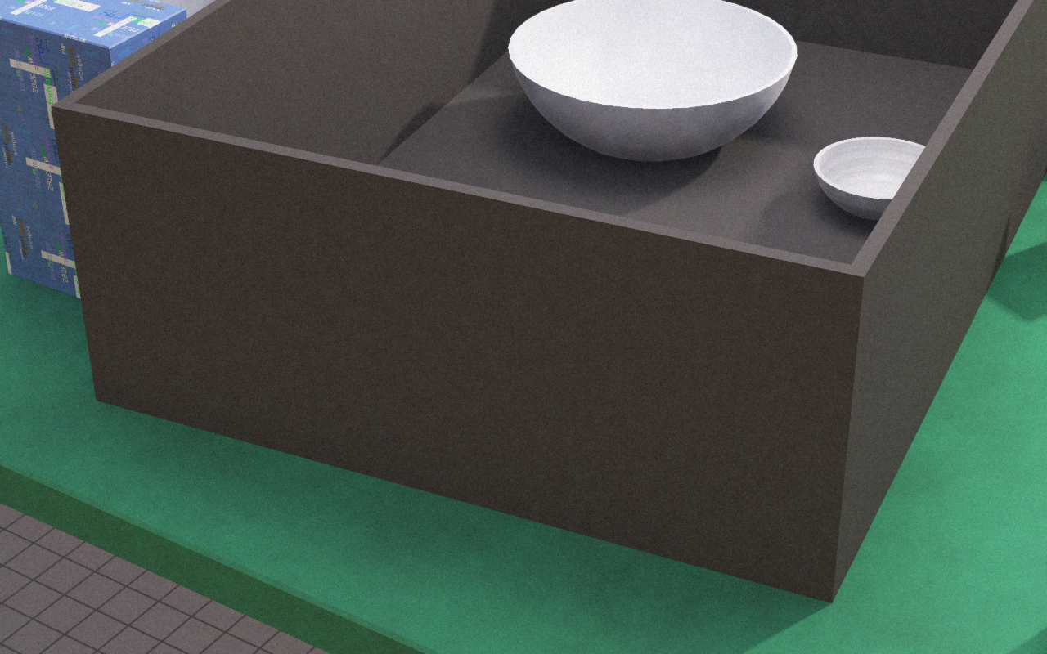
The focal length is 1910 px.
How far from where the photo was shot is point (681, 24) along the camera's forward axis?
4.272ft

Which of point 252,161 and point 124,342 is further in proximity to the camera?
point 124,342

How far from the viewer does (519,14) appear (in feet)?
4.528

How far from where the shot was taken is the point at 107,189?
92.3cm

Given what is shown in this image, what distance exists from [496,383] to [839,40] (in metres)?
0.596

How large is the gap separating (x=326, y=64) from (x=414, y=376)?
30.4 centimetres

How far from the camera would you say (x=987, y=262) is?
106.4cm

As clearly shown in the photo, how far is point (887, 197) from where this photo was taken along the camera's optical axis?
1122mm

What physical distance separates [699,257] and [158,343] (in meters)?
0.308

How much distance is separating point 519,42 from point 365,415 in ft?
1.316

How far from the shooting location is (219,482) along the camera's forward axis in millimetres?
939

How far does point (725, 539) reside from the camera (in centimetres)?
86.5

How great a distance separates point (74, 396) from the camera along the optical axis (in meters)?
1.005

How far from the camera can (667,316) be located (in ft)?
2.685

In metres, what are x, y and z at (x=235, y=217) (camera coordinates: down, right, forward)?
(-0.051, -0.136, 0.896)

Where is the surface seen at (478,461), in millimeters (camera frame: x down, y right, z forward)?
(64, -21, 906)

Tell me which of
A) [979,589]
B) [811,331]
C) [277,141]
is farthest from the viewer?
[277,141]

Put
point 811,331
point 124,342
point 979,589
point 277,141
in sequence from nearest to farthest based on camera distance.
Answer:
point 811,331 → point 979,589 → point 124,342 → point 277,141

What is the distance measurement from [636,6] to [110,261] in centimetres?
49.2

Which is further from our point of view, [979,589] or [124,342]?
[124,342]

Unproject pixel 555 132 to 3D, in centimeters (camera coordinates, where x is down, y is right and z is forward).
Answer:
(-12.8, 2.1, 126.0)

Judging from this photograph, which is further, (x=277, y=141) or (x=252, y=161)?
(x=277, y=141)

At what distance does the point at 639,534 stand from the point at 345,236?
7.62 inches
